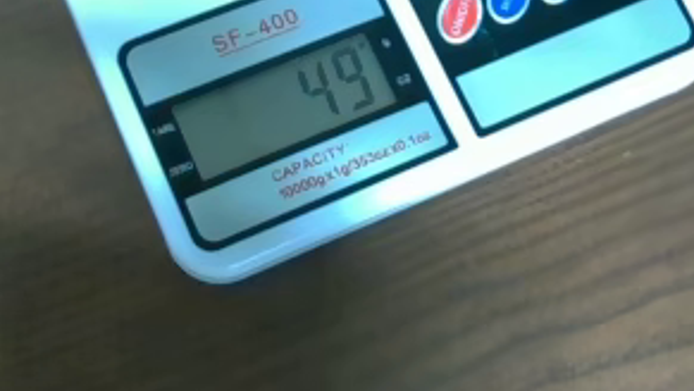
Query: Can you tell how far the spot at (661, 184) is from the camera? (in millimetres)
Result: 211 millimetres
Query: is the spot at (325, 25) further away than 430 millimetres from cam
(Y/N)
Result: N
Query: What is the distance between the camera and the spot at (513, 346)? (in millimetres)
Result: 193 millimetres
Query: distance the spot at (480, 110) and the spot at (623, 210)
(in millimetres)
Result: 48 millimetres
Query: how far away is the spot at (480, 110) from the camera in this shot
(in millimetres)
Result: 196 millimetres
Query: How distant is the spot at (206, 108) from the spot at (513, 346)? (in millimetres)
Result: 95 millimetres
